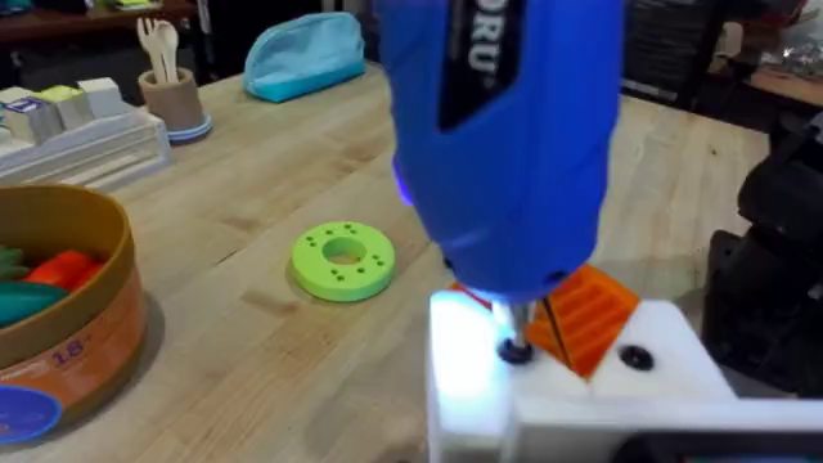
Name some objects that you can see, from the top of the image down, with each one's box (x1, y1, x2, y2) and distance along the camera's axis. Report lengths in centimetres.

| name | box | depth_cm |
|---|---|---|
| light blue pouch | [243, 13, 365, 103] | 69.9 |
| wooden utensil | [136, 18, 167, 84] | 54.6 |
| wooden utensil | [156, 21, 179, 84] | 54.3 |
| brown cup | [139, 68, 204, 131] | 53.6 |
| small box | [78, 77, 131, 118] | 47.3 |
| small box | [35, 86, 93, 130] | 45.2 |
| small box | [5, 96, 63, 144] | 42.0 |
| white plastic tray | [0, 109, 171, 190] | 46.9 |
| blue coaster | [168, 114, 212, 143] | 55.4 |
| orange bucket | [0, 185, 147, 444] | 24.5 |
| green ring | [291, 221, 396, 302] | 41.8 |
| red toy vegetable | [23, 251, 98, 291] | 30.0 |

